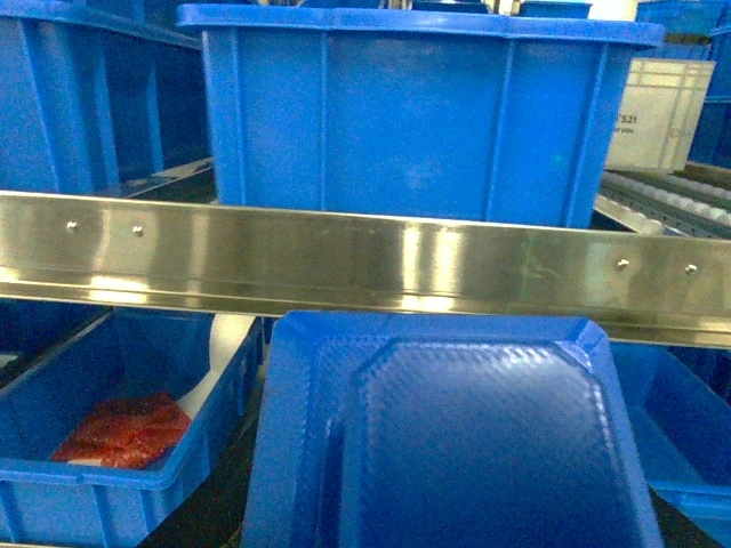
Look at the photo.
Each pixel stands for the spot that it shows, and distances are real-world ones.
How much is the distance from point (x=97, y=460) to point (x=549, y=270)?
0.819 m
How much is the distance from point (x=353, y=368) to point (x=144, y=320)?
1.082 m
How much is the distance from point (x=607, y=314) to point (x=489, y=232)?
0.132 m
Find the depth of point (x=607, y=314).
0.396 m
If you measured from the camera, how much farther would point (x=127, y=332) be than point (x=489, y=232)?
0.663 m
